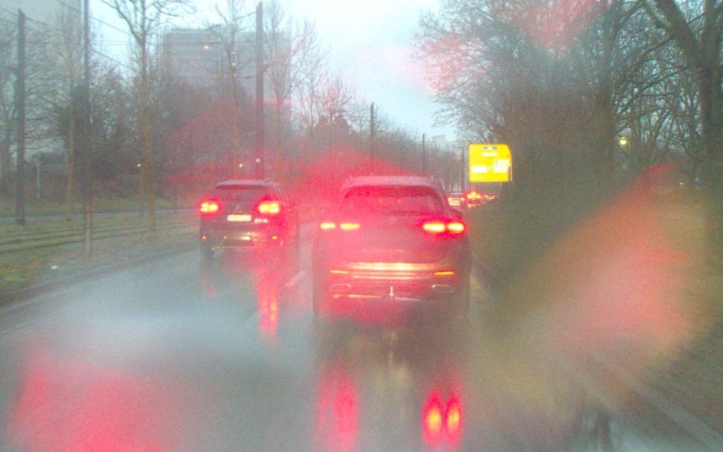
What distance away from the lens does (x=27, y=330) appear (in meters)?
10.8

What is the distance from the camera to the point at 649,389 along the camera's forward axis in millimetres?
7118

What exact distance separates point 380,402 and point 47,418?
4.60 meters

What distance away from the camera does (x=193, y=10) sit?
81.8 ft

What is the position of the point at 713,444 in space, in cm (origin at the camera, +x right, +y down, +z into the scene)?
(199, 118, 569)

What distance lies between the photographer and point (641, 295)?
1264 centimetres

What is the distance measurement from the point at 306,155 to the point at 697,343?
174 inches

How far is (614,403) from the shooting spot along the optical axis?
737cm

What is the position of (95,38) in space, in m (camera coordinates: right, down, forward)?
(-12.14, -8.11, 45.82)

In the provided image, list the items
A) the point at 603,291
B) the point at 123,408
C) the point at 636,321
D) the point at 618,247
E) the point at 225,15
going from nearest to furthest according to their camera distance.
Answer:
the point at 123,408 → the point at 636,321 → the point at 603,291 → the point at 618,247 → the point at 225,15

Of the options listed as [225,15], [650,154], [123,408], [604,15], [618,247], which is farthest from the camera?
[650,154]

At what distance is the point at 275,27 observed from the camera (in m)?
44.2

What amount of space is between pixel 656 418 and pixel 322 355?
15.3 feet

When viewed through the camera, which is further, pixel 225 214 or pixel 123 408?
pixel 225 214

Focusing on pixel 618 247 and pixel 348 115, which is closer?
pixel 348 115

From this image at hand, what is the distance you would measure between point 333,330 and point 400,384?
91 cm

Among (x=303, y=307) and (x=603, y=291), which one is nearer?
(x=303, y=307)

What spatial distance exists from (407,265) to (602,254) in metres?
10.7

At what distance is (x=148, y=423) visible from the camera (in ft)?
22.3

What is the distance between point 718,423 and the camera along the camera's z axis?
19.8 ft

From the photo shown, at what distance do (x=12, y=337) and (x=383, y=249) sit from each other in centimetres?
391

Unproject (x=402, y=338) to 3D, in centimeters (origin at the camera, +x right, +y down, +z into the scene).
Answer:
(45, 114, 1083)

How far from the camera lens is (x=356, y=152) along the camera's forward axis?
1082 cm
